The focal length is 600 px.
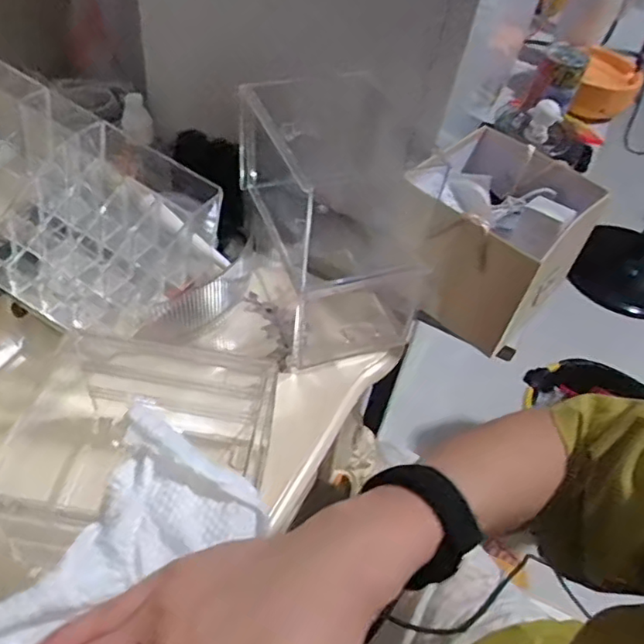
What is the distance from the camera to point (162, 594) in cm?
25.7

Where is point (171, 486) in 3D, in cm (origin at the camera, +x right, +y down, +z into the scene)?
(-7.8, 8.5, 31.0)

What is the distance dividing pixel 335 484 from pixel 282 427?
22.2cm

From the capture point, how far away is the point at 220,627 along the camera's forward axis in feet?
0.799

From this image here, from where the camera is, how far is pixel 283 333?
0.529 meters

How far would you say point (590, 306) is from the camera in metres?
1.617

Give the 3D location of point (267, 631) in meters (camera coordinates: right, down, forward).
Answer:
(-0.022, 0.127, 0.245)

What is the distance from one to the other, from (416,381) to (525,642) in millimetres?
723

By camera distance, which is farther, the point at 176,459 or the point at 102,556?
the point at 176,459

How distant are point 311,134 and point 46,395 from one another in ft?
0.988

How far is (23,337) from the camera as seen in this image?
18.85 inches

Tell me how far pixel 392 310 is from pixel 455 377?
0.686m

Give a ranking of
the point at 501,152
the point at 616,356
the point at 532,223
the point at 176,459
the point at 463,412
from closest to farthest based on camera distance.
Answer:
1. the point at 176,459
2. the point at 532,223
3. the point at 501,152
4. the point at 463,412
5. the point at 616,356

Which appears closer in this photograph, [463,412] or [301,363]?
[301,363]

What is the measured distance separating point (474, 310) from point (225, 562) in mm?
336

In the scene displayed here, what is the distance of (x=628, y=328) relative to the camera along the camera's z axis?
1658 mm

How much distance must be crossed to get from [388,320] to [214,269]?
0.165m

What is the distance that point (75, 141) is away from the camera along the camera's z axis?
1.430 feet

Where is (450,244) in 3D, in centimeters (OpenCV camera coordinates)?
(10.5, -6.4, 49.0)

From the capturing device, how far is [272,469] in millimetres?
482

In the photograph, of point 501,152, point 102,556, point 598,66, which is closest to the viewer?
point 102,556

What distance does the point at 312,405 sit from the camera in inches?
19.58

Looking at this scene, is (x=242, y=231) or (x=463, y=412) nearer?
(x=242, y=231)
